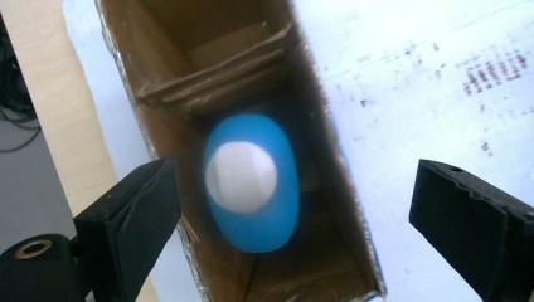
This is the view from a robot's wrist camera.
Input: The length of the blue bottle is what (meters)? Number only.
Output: 0.079
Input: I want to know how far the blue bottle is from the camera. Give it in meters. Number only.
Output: 0.126
